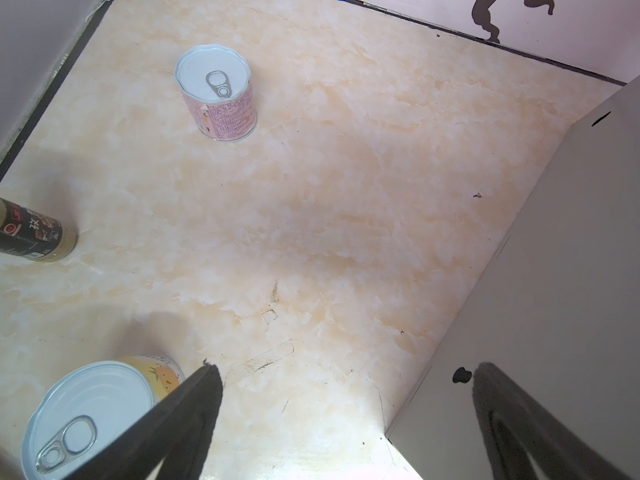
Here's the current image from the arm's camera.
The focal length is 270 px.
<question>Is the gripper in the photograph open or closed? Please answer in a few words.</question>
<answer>The gripper is open.</answer>
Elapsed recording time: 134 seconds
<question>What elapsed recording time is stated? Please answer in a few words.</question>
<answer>134 seconds</answer>
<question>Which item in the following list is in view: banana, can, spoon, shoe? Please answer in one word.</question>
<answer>Can</answer>
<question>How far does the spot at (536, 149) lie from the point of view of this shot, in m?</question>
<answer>0.381</answer>
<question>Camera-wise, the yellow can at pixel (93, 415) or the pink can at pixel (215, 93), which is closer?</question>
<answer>yellow can</answer>
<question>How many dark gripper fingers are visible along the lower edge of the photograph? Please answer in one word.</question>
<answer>Two</answer>
